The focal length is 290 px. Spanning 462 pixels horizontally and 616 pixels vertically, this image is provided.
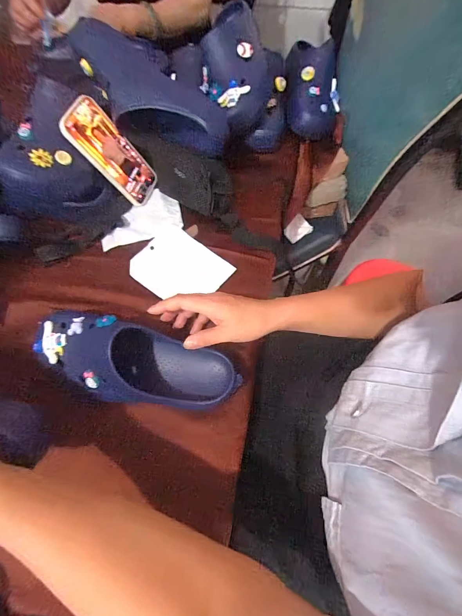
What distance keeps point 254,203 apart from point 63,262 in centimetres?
34.9

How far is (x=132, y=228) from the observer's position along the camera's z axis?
52.0cm

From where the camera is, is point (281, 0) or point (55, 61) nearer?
point (55, 61)

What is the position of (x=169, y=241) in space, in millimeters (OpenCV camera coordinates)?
(-106, -115, 504)

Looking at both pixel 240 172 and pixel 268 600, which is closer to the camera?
pixel 268 600

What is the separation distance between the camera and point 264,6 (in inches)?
49.07

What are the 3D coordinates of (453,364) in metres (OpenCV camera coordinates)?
(0.166, 0.042, 0.217)

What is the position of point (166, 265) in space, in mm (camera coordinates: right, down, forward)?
(-109, -72, 493)

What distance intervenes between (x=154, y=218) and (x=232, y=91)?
250 millimetres

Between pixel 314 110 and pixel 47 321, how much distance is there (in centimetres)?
62.3

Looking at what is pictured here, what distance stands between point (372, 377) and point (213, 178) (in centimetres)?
40.7

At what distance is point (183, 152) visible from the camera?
497 millimetres

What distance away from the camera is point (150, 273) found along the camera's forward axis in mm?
483

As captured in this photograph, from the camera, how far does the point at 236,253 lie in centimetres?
49.2

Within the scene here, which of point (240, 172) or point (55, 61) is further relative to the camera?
point (55, 61)

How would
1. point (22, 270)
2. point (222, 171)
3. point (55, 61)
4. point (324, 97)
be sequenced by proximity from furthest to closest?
point (55, 61)
point (324, 97)
point (222, 171)
point (22, 270)

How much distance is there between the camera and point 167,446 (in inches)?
15.14

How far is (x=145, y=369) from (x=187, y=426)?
0.319 feet

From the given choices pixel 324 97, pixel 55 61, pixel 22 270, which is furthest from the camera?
pixel 55 61

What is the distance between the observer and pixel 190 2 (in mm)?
693

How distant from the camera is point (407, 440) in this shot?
0.704 feet

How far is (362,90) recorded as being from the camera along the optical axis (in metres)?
0.603

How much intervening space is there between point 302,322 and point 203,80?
495 millimetres
